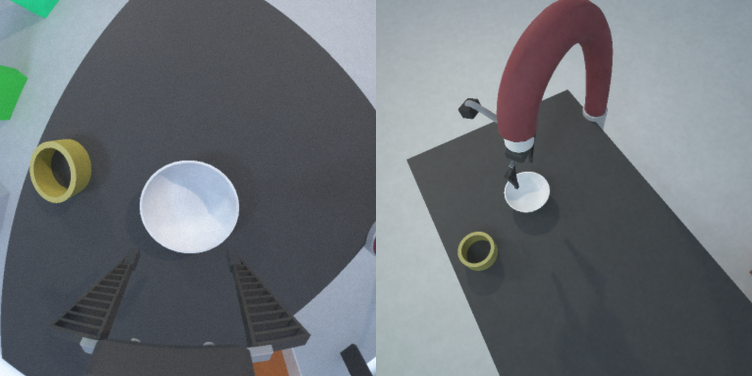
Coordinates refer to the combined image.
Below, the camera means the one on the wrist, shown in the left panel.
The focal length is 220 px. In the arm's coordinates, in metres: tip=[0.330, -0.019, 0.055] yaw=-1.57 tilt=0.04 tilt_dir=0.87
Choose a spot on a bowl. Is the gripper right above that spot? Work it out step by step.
Bowl: at (189, 206)
Going straight down, the gripper lands at: (190, 201)
Error right in the image: about -0.002 m
Error up in the image: about -0.007 m
Image right, in the arm's axes = (cos(yaw), sin(yaw)) = (cos(-1.57), sin(-1.57)) = (0.001, -1.000)
Image up, in the arm's axes = (-sin(yaw), cos(yaw)) = (1.000, 0.001)
Move = error right * image right + error up * image up = -0.002 * (0.001, -1.000) + (-0.007) * (1.000, 0.001) = (-0.007, 0.002) m
Goal = tip + move = (0.330, -0.019) + (-0.007, 0.002) = (0.323, -0.017) m
Length of the move = sqrt((-0.007)^2 + 0.002^2) = 0.007 m
Lined up (within 0.02 m)? 0.007 < 0.02, so yes
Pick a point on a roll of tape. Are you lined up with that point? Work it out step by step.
Roll of tape: at (45, 173)
Going straight down, the gripper lands at: (190, 201)
Error right in the image: about -0.242 m
Error up in the image: about 0.049 m
Image right, in the arm's axes = (cos(yaw), sin(yaw)) = (cos(-1.57), sin(-1.57)) = (0.001, -1.000)
Image up, in the arm's axes = (-sin(yaw), cos(yaw)) = (1.000, 0.001)
Move = error right * image right + error up * image up = -0.242 * (0.001, -1.000) + 0.049 * (1.000, 0.001) = (0.049, 0.242) m
Goal = tip + move = (0.330, -0.019) + (0.049, 0.242) = (0.379, 0.223) m
Length of the move = sqrt(0.049^2 + 0.242^2) = 0.247 m
Lined up (within 0.02 m)? 0.247 >= 0.02, so no
